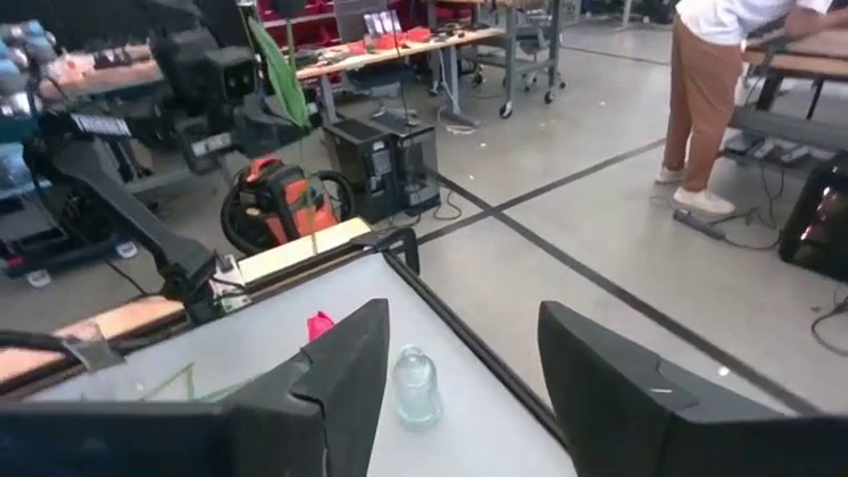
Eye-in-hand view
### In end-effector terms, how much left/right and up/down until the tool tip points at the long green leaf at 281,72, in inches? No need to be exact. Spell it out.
left by six inches, up by three inches

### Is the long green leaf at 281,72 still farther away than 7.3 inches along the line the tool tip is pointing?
yep

